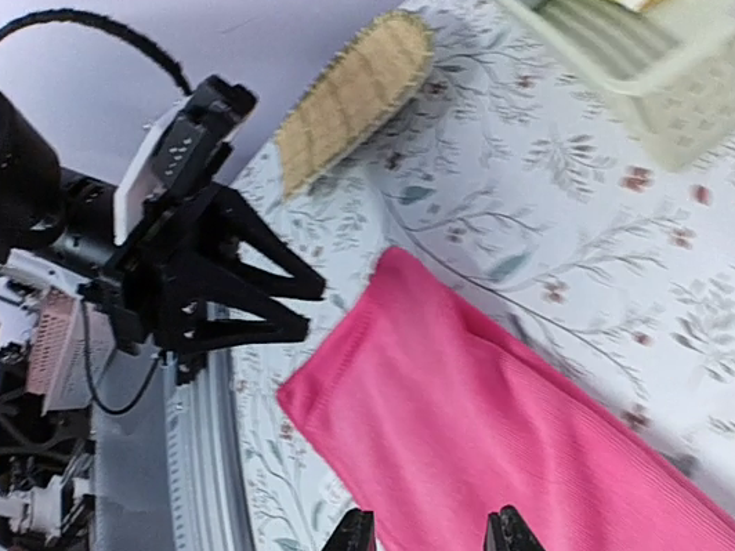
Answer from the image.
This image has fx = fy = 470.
### The pale green basket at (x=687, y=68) relative to the end effector axis, up/down, as seen from the wrist camera?
In the tool frame, the up-or-down offset from the tool line to the pale green basket is 10.0cm up.

### By how much, and which way, is the pink towel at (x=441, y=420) off to the side of the gripper?
Measured sideways from the fingers, the position of the pink towel is 0.9cm to the right.

### gripper has to go right for the pale green basket?
Yep

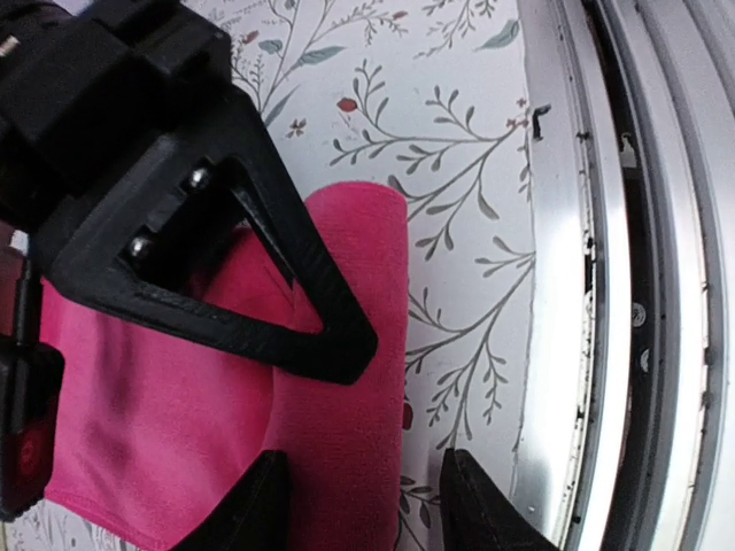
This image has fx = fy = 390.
### By how much, and which way, is the pink towel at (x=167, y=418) off to the side of the gripper?
Measured sideways from the fingers, the position of the pink towel is 7.7cm to the left.

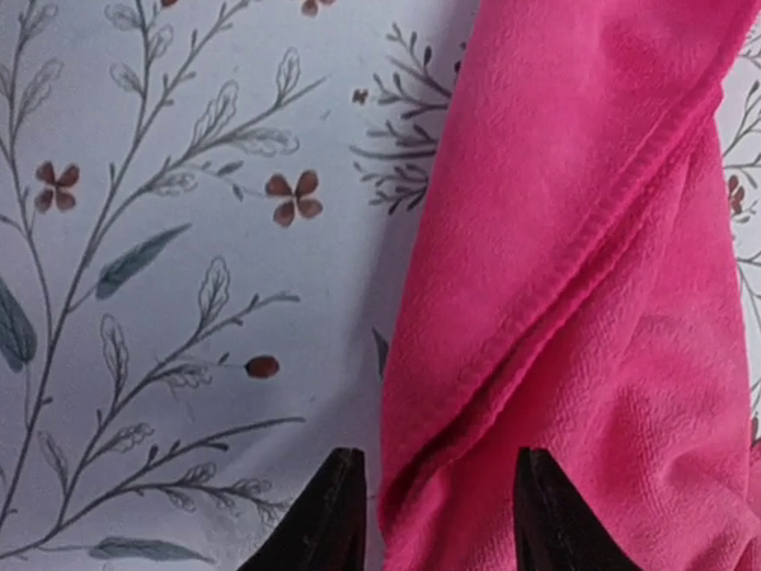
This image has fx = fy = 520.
### By how much, and which way, is the pink towel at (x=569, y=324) off to the side of the gripper?
Measured sideways from the fingers, the position of the pink towel is 3.1cm to the right.

